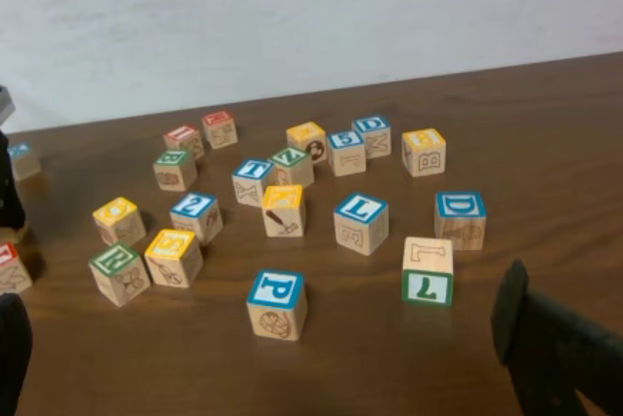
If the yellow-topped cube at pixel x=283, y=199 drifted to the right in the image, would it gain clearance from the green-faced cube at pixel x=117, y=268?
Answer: yes
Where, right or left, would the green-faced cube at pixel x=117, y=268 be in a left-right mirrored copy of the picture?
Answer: right
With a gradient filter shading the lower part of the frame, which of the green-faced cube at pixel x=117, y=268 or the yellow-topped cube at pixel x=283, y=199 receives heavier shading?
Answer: the green-faced cube
